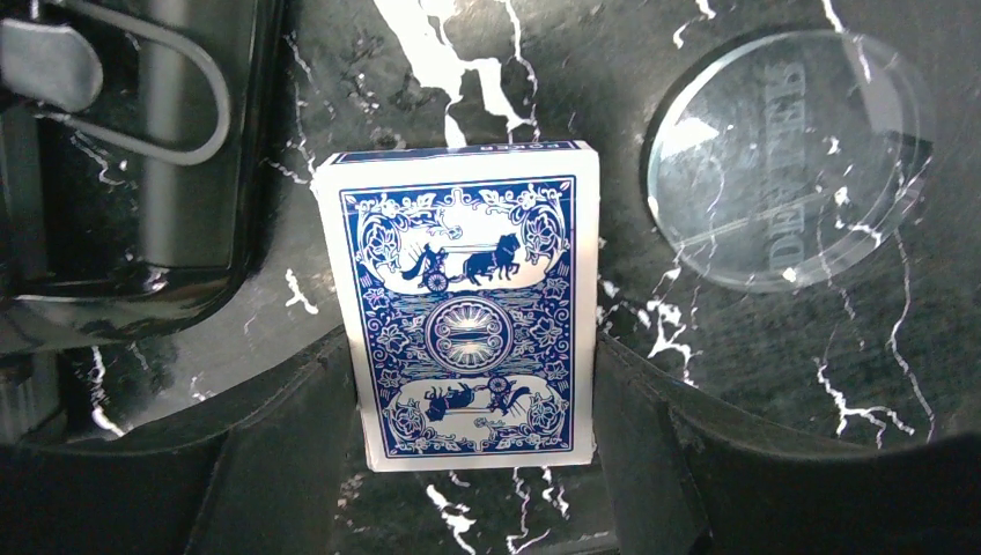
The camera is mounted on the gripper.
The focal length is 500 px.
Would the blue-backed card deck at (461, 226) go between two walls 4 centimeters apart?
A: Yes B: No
B
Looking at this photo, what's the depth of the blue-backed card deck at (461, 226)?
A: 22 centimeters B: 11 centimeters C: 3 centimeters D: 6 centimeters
B
